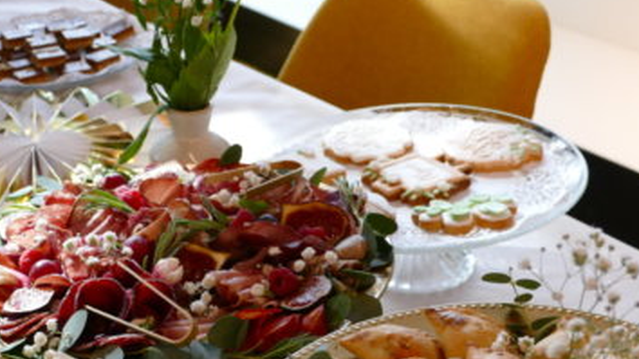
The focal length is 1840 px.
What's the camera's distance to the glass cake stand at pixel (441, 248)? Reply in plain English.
It's 1.39 m away.
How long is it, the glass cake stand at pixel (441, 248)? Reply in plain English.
It measures roughly 0.25 m.
